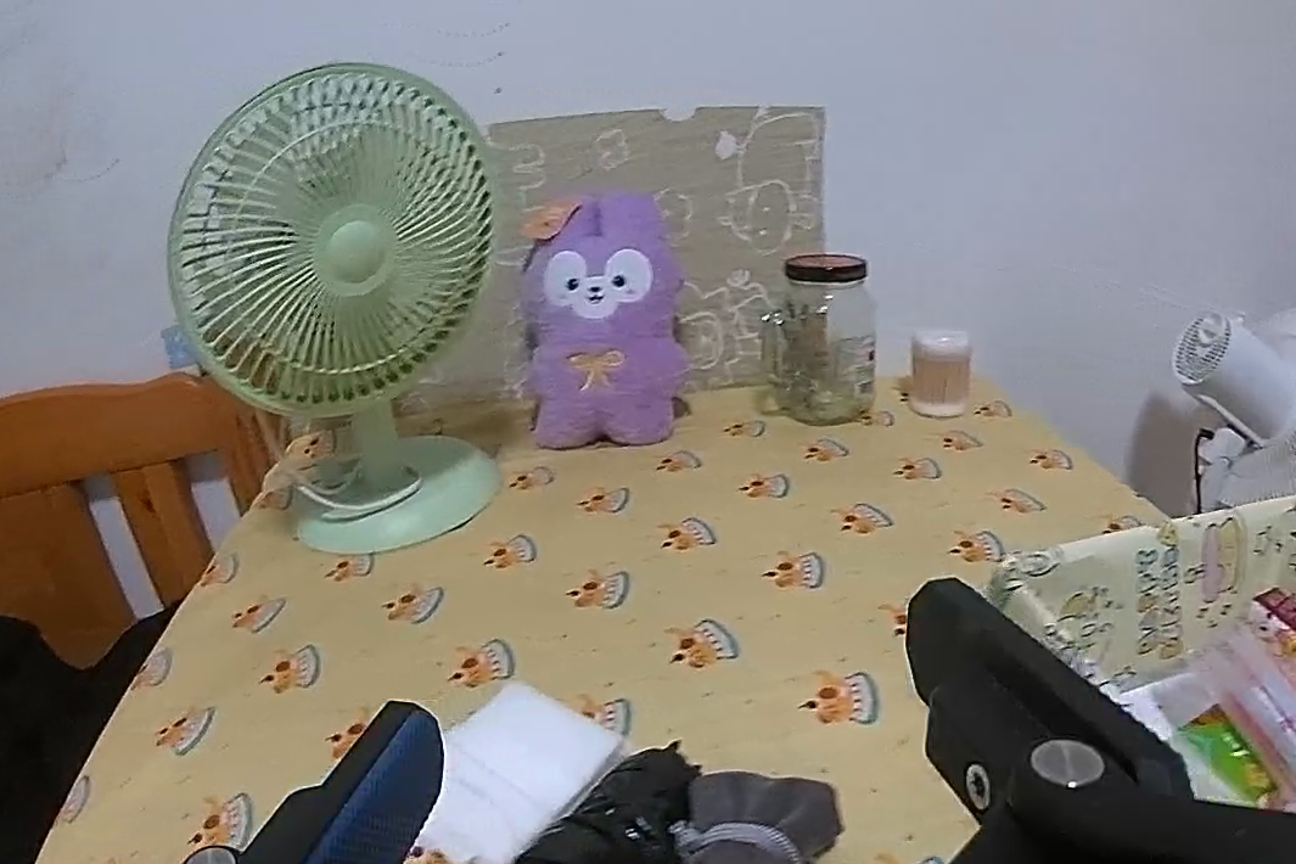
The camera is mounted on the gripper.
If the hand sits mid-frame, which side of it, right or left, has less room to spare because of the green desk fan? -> Left
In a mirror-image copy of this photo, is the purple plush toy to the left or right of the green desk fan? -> Left
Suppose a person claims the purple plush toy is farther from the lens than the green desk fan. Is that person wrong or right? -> Right
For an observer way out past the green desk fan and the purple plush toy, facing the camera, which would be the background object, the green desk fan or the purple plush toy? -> The green desk fan
